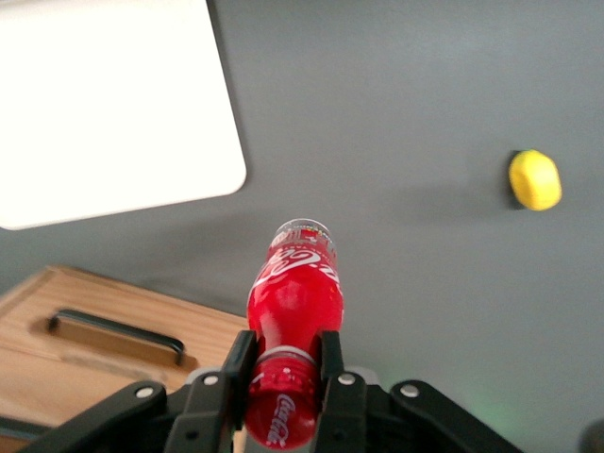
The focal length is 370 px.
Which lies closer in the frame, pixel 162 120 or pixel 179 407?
pixel 179 407

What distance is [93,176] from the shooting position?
49.6cm

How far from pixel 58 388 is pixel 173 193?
0.263 m

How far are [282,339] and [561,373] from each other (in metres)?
0.729

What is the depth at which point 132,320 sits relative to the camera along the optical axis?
0.503m

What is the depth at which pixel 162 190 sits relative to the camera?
504 mm

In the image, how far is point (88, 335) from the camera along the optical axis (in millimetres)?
453

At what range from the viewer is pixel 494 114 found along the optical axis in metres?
0.472

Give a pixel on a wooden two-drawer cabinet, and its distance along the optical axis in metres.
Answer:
[86, 359], 0.426 metres

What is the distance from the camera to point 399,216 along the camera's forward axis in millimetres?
527

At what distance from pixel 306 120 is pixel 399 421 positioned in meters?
0.421

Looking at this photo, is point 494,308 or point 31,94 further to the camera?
point 494,308

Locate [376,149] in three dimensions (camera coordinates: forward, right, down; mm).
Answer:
(488, 93, -104)

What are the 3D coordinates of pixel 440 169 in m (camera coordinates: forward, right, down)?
(0.500, 0.184, -0.079)

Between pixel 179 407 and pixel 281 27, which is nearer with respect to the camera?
pixel 179 407

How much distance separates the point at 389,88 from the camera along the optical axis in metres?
0.457

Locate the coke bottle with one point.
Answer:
(293, 301)

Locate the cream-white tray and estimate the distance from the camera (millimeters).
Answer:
(104, 104), 458 millimeters

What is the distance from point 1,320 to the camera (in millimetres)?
433

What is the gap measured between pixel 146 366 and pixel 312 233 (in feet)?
1.061
